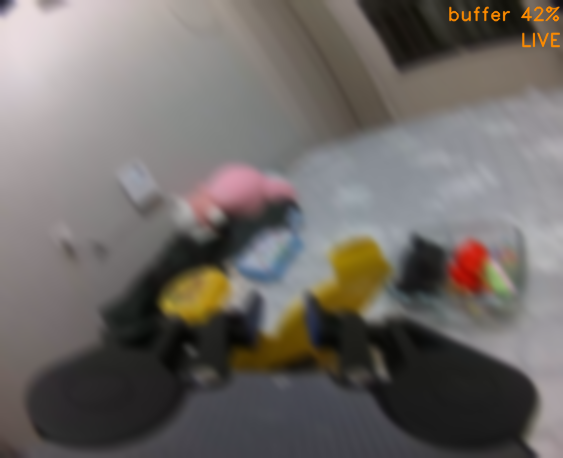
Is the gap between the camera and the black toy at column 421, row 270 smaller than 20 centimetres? no
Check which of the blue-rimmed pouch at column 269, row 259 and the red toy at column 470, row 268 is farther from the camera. blue-rimmed pouch
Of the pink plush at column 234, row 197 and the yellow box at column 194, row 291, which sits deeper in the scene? pink plush
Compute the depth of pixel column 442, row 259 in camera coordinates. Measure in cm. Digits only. 29.6
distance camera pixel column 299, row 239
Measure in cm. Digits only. 65.1
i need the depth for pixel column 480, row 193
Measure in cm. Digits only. 41.8
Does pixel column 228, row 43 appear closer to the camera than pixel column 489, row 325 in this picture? no
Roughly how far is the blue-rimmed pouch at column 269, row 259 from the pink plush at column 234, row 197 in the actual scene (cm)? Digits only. 41.9
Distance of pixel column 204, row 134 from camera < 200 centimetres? yes
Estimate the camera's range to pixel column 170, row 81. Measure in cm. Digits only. 105.0
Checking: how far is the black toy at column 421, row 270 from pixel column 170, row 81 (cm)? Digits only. 132.6
